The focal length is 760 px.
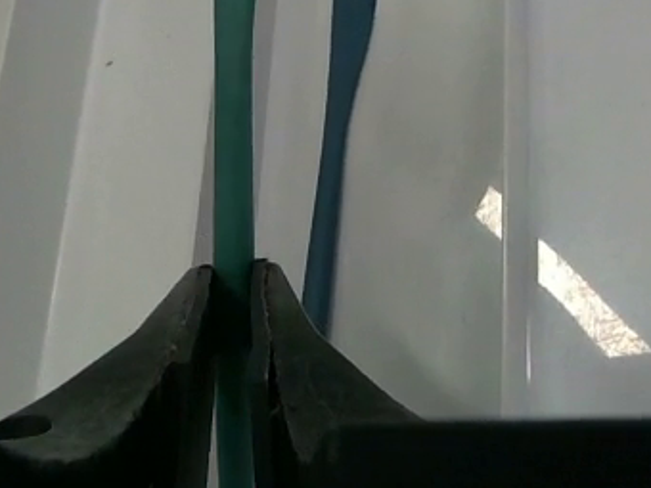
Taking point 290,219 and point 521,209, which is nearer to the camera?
point 521,209

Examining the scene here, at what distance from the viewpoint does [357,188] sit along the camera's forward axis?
0.715 feet

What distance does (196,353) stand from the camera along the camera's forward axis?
10.8 cm

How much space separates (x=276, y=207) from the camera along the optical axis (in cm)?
22.6

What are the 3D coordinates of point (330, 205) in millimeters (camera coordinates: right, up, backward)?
(1, 11, -219)

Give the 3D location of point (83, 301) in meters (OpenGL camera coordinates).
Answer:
(-0.081, -0.019, -0.249)

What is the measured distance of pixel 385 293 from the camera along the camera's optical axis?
8.27 inches

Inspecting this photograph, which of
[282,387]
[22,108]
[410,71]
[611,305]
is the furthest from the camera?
[22,108]

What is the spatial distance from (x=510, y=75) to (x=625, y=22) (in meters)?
0.032

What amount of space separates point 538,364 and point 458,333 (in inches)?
0.82

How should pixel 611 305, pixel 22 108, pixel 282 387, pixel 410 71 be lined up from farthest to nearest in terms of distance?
pixel 22 108 > pixel 410 71 > pixel 611 305 > pixel 282 387

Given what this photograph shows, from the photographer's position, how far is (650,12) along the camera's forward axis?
0.199 metres

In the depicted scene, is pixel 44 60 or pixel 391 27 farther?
pixel 44 60

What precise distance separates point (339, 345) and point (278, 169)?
0.134 meters

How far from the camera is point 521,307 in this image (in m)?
0.198

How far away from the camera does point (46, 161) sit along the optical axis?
251 millimetres

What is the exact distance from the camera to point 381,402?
0.269ft

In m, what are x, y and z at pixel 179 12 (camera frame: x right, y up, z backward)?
(-0.051, 0.081, -0.256)

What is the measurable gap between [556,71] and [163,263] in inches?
5.11

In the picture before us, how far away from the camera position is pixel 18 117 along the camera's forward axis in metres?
0.241

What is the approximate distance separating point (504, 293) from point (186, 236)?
3.89 inches

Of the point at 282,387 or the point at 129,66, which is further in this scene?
the point at 129,66
